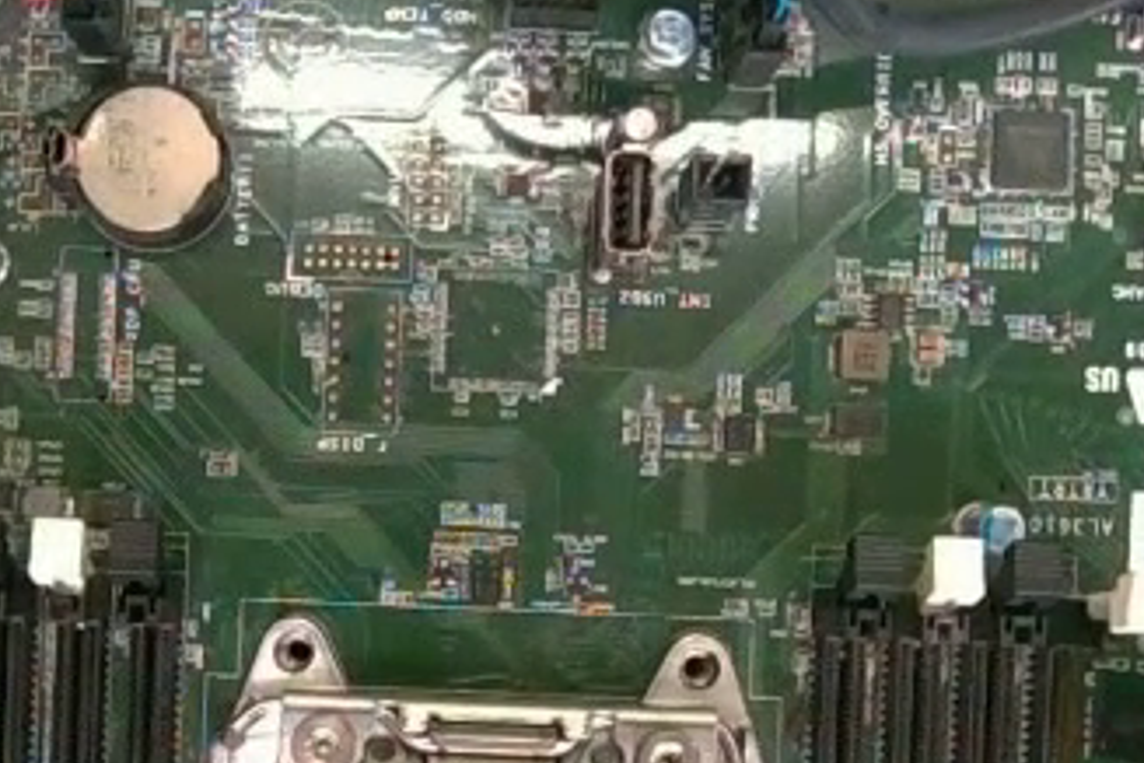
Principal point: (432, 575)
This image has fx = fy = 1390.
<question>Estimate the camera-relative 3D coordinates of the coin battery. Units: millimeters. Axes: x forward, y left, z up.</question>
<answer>187, 38, 55</answer>
